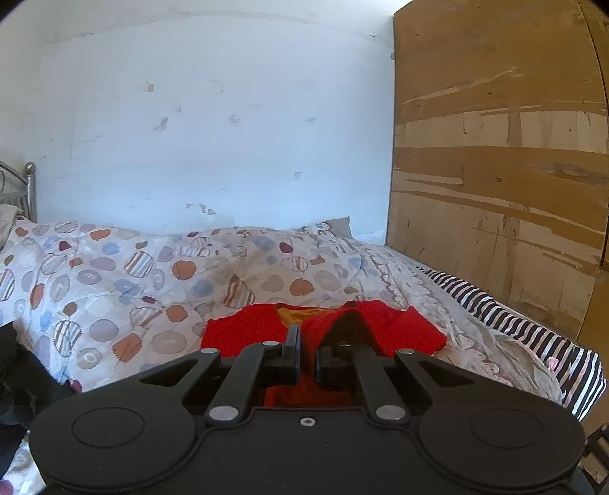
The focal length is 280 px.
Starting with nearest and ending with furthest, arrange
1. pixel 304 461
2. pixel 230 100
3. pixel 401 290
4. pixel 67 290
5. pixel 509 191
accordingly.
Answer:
pixel 304 461
pixel 67 290
pixel 401 290
pixel 509 191
pixel 230 100

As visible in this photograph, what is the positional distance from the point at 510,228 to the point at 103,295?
1.296 m

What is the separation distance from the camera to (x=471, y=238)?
1.107 metres

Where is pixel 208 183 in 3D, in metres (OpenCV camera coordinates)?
(-0.542, -0.433, 1.445)

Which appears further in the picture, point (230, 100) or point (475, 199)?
point (230, 100)

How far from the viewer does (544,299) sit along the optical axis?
2.428 feet

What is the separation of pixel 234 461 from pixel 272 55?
5.867 ft

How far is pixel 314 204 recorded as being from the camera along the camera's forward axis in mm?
1638

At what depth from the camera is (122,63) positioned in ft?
3.515

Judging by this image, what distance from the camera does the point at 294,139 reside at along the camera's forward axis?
150.3 centimetres

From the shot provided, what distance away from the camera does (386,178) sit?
1708 millimetres

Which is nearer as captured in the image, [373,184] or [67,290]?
[67,290]

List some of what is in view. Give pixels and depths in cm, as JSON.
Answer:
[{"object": "quilt", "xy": [114, 274], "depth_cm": 56.7}]

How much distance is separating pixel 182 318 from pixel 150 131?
1254mm

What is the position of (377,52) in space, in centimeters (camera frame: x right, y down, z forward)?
(45.5, -137.9, 145.0)

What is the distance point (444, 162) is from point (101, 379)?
1.514 meters

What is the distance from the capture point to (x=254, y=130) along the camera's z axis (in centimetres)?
142.9

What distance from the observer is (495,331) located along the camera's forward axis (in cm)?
62.2
